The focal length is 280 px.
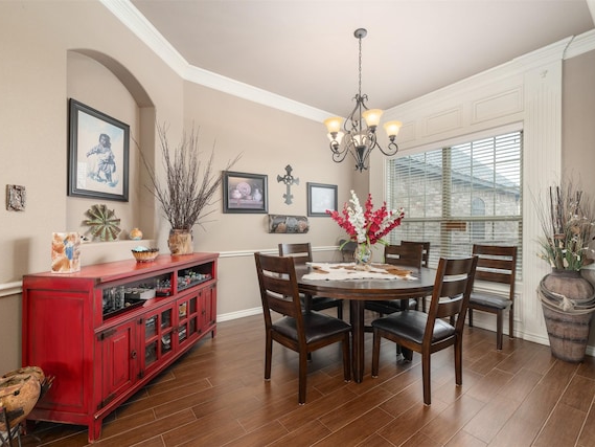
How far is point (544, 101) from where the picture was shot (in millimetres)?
2871

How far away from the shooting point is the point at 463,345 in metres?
2.79

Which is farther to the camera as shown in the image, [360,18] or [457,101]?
[457,101]

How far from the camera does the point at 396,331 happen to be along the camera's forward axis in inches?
80.3

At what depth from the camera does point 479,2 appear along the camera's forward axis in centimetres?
225

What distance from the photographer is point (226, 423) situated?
5.69ft

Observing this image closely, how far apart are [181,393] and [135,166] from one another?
2.12 m

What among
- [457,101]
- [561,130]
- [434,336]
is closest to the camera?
[434,336]

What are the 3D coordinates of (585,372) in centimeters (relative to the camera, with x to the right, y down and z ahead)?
(240, 124, 227)

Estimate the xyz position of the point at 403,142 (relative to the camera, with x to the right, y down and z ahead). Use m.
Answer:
(1.62, -1.23, 4.23)

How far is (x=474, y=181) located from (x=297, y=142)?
8.22 feet

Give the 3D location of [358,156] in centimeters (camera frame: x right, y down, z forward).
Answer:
(59, -65, 269)

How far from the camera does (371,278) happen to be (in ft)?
7.27

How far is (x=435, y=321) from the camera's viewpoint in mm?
2009

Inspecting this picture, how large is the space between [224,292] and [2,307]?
2.14 meters

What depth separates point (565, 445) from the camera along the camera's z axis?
1.51 metres

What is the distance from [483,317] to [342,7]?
11.8 feet

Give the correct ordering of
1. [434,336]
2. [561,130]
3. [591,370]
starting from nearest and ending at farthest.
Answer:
[434,336], [591,370], [561,130]

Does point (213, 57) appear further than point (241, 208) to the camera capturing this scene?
No

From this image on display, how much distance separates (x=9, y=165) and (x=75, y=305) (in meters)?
0.87

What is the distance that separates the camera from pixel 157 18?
8.31 ft

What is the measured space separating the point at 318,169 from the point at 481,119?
7.55 feet

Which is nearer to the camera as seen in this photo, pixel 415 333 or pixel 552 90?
pixel 415 333
